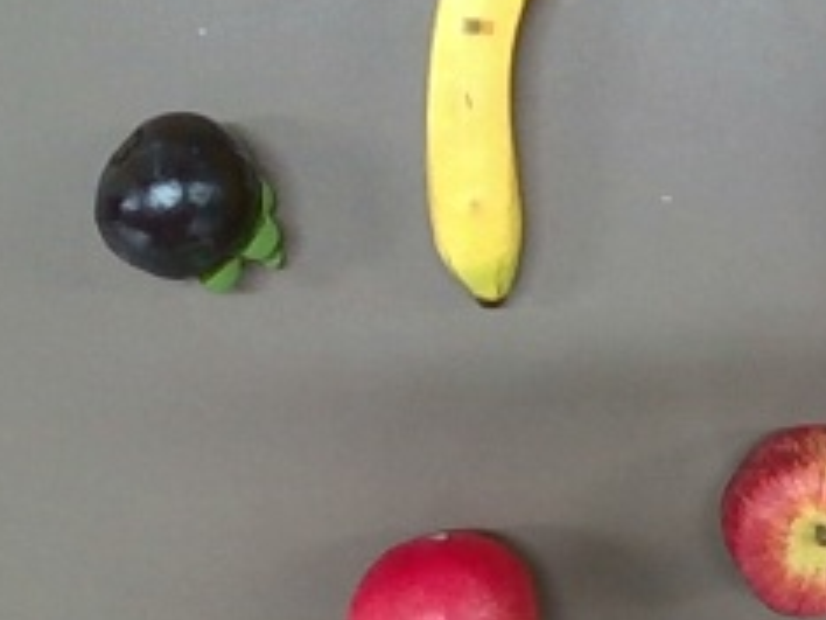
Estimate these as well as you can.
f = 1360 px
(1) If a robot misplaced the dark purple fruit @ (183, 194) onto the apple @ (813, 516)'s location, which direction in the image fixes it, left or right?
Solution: left
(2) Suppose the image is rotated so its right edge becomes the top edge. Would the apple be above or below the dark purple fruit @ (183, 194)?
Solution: above
